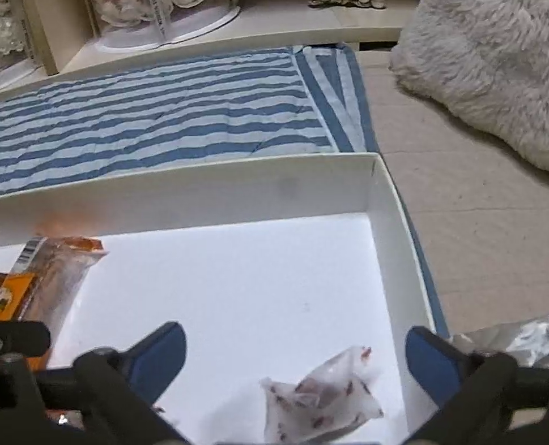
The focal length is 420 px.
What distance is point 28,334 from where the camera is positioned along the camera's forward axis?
174 mm

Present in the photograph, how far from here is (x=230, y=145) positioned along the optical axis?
322 mm

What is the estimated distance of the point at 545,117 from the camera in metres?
0.27

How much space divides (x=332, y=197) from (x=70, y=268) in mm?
178

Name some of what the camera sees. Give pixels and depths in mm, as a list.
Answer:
- orange snack bar (37,280): 232 mm
- blue-striped quilt (128,133): 350 mm
- crumpled silver wrapper (530,340): 208 mm
- dark sweet (323,402): 174 mm
- white open box (388,195): 226 mm

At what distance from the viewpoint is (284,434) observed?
0.586 ft

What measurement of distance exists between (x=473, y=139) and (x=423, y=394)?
25.0 centimetres

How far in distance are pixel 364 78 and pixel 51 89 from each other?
359 mm

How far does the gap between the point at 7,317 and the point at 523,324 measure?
0.31 m

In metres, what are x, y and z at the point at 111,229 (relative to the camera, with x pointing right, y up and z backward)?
(-0.115, -0.005, -0.281)

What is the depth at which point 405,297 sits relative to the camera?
20.3cm

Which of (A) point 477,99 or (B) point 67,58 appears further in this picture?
(B) point 67,58

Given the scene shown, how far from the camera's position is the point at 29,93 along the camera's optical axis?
44.5 cm

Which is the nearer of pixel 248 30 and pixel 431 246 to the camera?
pixel 431 246

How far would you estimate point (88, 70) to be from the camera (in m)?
0.44

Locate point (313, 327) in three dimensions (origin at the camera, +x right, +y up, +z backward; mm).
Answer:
(21, -58, -228)

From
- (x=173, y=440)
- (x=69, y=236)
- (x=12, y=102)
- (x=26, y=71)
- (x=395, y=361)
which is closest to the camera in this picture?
(x=173, y=440)

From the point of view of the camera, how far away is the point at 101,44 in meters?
0.48
